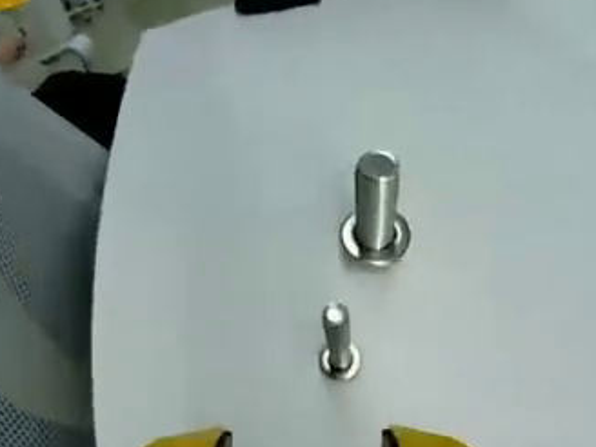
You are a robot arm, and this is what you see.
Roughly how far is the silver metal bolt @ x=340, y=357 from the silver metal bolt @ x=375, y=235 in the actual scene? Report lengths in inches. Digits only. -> 2.4
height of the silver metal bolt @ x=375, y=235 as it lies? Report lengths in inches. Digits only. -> 2.6
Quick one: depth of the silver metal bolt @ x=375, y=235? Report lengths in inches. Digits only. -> 7.1
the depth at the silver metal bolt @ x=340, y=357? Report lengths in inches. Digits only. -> 6.4
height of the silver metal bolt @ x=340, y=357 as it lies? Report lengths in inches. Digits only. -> 2.3
